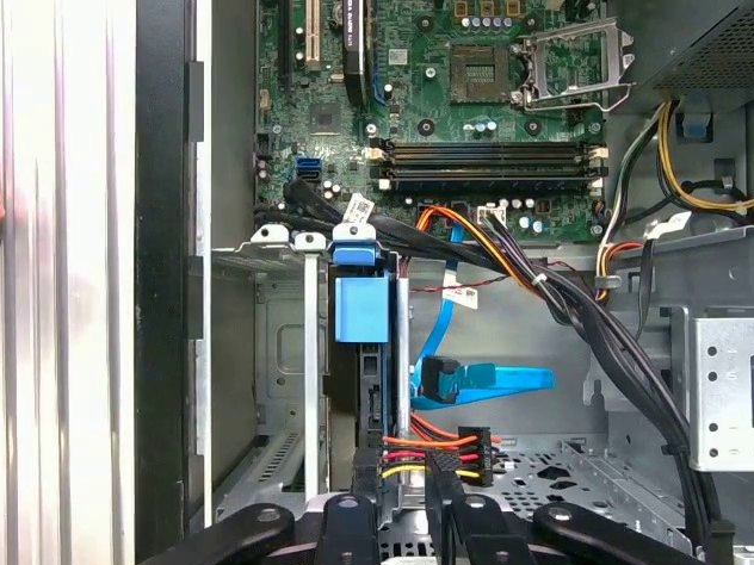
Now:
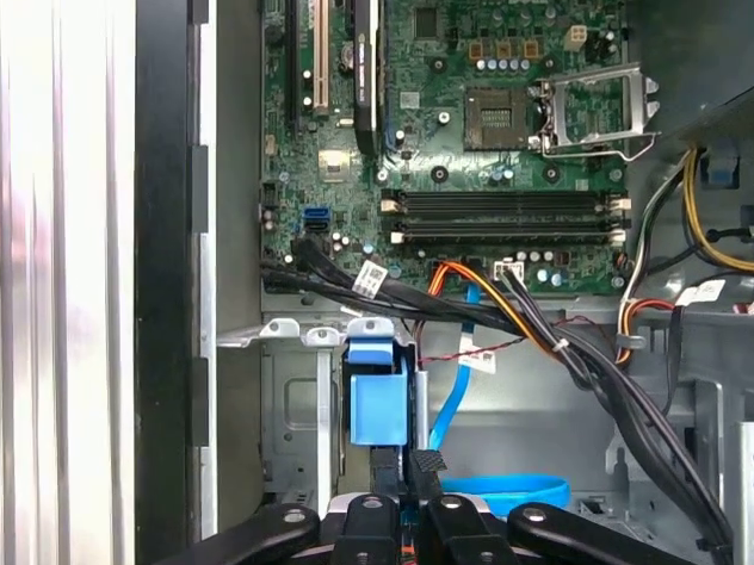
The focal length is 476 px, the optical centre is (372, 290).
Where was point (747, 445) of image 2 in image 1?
[702, 340]
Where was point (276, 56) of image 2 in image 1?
[269, 15]
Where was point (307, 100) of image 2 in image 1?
[299, 55]
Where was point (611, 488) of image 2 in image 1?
[591, 430]
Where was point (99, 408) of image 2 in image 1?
[98, 355]
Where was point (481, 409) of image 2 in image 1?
[466, 354]
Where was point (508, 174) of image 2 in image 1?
[492, 126]
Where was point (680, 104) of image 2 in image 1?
[652, 53]
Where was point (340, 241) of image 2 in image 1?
[331, 189]
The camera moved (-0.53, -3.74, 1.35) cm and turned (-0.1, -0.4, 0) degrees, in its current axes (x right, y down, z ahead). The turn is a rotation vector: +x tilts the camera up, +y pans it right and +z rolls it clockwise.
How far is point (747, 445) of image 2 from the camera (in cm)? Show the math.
In image 1: (702, 340)
Lens distortion: small
With the camera's turn undone = (702, 340) rotated by (0.1, 0.4, 0) degrees = (707, 339)
Disparity in y = 339 − 445 = -106 px
Pixels from centre = 339 − 290 = 49 px
Depth = (focal length × move down − pixels from centre × move ahead) / disparity = (476 × (-3.74) − 49 × 1.35) / (-106) = (-1780.24 − 66.15) / (-106) = -1846.39 / (-106) = 17.4 cm
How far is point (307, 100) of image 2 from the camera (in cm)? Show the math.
In image 1: (299, 55)
Lens distortion: small
With the camera's turn undone = (299, 55) rotated by (0.1, 0.4, 0) degrees = (302, 54)
Disparity in y = 54 − 100 = -46 px
Pixels from centre = 54 − 290 = -236 px
Depth = (focal length × move down − pixels from centre × move ahead) / disparity = (476 × (-3.74) − (-236) × 1.35) / (-46) = (-1780.24 − (-318.6)) / (-46) = -1461.64 / (-46) = 31.8 cm
